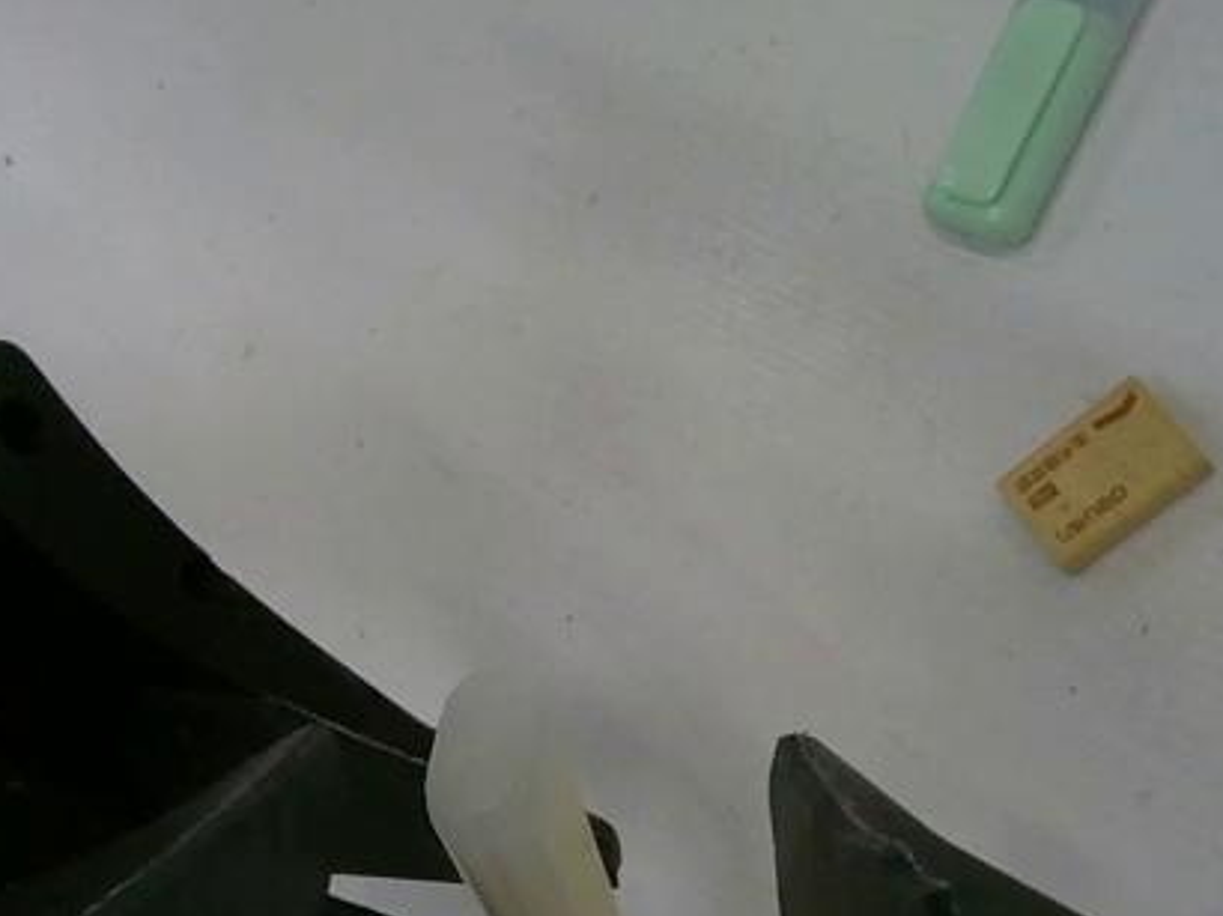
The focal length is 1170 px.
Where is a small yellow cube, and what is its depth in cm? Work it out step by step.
Position in the image: (1123, 463)
Endpoints: (1065, 427), (1142, 523)
Size in pixels = √((1142 − 1065)² + (523 − 427)²) = 123 px
Real size ≈ 2.3 cm
Depth = focal length × real size / size in pixels = 1170 × 2.3 / 123 = 21.9 cm
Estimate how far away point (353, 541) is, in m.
0.346
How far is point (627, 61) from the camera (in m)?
0.305
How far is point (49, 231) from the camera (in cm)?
46.4
